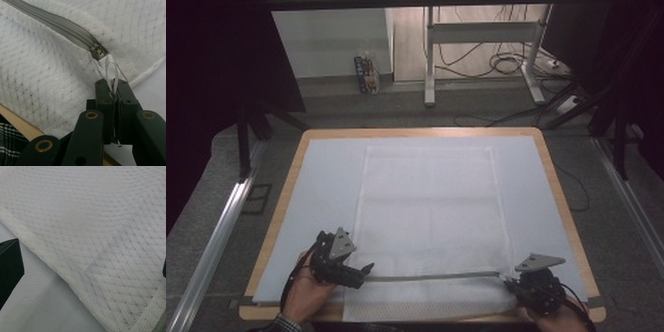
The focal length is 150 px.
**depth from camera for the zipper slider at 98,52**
About 4.7 in

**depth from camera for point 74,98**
About 5.0 in

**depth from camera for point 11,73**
About 5.7 in

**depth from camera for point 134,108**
About 2.9 in

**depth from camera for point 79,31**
About 4.8 in

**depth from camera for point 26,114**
About 5.2 in

